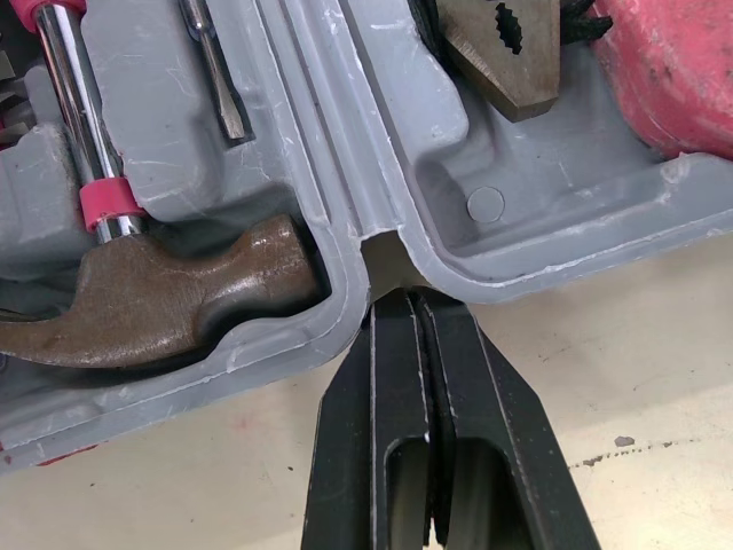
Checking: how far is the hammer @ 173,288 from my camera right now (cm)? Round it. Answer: 9
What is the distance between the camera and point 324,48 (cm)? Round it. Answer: 9
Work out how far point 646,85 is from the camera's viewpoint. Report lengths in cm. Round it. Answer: 8
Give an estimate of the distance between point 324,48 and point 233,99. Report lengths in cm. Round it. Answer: 2
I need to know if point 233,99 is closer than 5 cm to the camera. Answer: no
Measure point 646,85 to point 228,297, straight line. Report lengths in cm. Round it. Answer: 9
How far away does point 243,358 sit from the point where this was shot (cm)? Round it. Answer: 9
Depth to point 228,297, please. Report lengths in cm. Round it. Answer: 9
